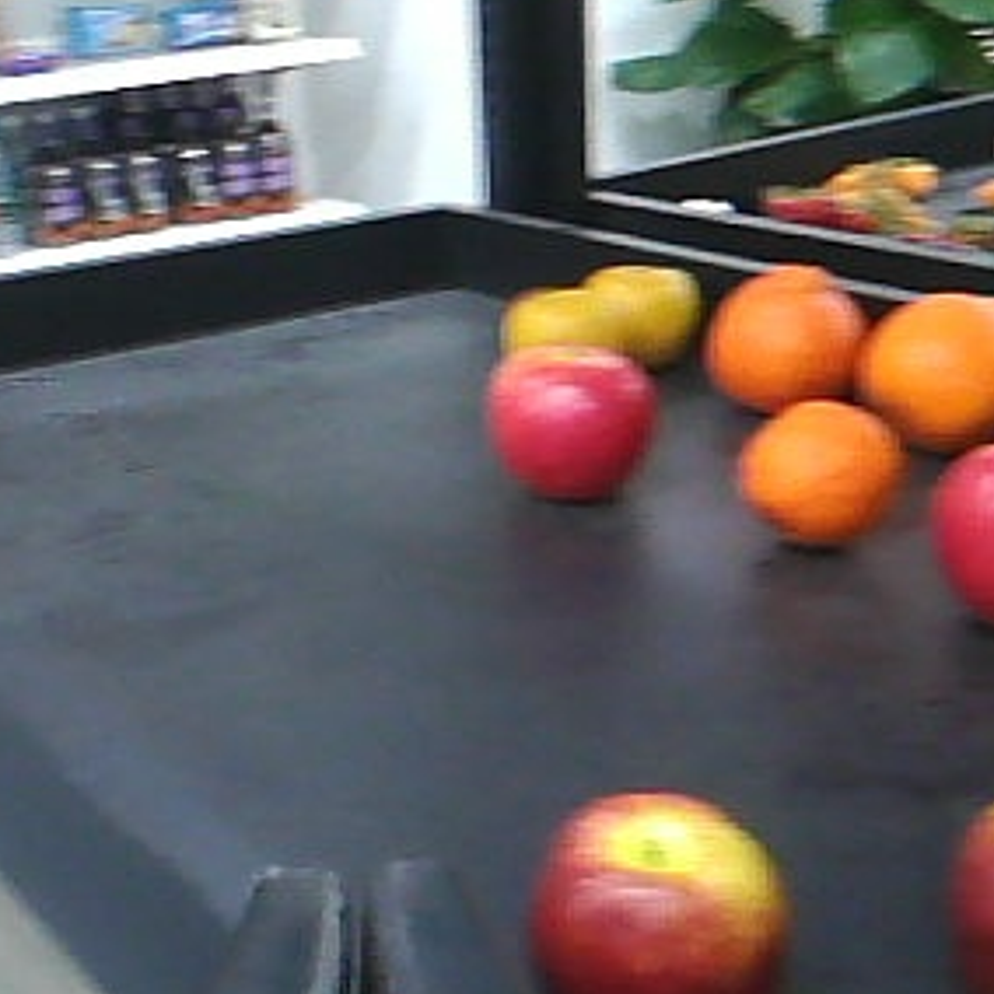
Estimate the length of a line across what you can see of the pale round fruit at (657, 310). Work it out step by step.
Actual span ≈ 7.5 cm
Edge pixels: (627, 263), (684, 351)
Apparent span = sqrt((684 - 627)^2 + (351 - 263)^2) = 105 px
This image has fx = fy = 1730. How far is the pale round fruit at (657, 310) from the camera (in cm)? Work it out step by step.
Depth = focal length * actual span / apparent span = 1730 * 7.5 / 105 = 123.6 cm
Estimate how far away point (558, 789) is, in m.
0.699
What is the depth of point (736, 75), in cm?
288.6
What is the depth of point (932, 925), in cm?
60.0
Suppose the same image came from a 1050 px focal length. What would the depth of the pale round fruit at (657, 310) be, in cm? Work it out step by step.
Depth = focal length * actual span / apparent span = 1050 * 7.5 / 105 = 75.0 cm
